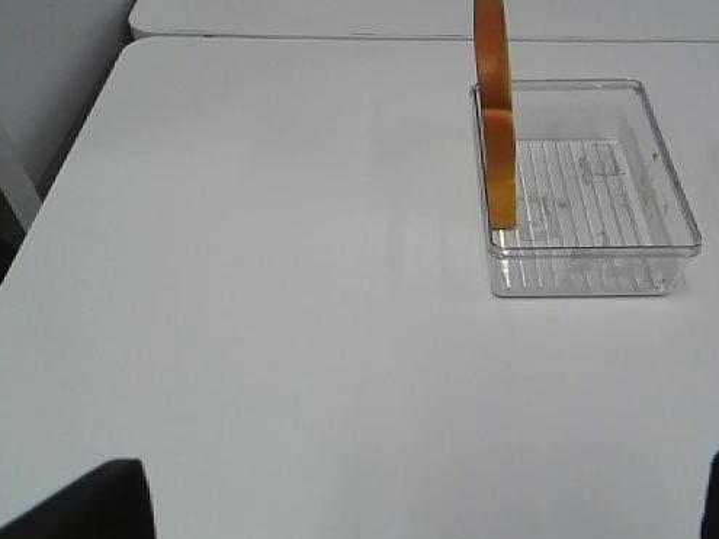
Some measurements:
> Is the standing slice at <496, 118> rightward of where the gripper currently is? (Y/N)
Y
